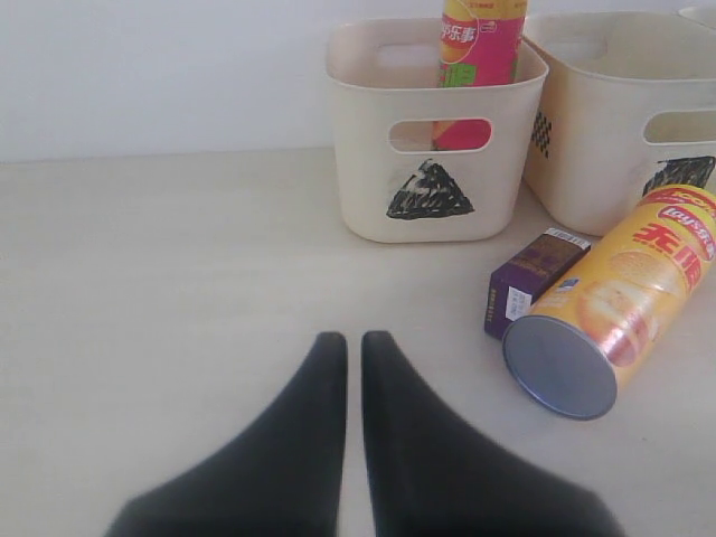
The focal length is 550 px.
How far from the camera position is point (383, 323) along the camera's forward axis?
407mm

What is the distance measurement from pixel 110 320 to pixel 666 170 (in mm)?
451

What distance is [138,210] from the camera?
1.834ft

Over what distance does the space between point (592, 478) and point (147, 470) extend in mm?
245

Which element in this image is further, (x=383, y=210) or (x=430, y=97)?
(x=383, y=210)

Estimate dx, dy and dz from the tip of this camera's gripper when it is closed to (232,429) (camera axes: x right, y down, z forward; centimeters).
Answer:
(-7.6, 7.9, 21.2)

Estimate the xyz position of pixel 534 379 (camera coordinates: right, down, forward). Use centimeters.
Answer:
(10.9, 8.4, 34.0)

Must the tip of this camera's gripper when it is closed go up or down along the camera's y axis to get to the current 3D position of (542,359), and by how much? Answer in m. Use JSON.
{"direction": "down", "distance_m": 0.037}

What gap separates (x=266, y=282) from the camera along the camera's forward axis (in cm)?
45.3

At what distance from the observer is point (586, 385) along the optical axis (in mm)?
314

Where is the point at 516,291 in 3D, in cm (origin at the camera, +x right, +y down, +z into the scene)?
(10.5, 3.1, 36.0)

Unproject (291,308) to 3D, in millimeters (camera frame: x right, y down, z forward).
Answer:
(-50, 50, 425)

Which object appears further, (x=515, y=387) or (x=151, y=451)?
(x=515, y=387)

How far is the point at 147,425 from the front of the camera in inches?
13.22

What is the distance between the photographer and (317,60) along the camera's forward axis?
0.624 m

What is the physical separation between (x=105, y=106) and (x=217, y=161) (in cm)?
13.8

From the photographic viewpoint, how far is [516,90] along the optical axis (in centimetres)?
40.5

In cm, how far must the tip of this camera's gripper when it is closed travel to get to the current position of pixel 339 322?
29.1

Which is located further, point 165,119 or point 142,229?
point 165,119

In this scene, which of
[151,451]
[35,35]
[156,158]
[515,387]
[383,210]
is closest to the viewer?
[151,451]

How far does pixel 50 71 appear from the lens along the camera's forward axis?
0.611 metres

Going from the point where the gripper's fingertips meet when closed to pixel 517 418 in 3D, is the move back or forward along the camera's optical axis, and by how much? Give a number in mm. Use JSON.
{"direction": "forward", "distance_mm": 214}

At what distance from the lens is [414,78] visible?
25.23 inches

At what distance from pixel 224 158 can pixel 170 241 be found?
0.184m

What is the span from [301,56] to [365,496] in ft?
1.568

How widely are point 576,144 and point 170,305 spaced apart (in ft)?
1.160

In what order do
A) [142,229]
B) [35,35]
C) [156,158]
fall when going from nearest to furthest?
[142,229], [35,35], [156,158]
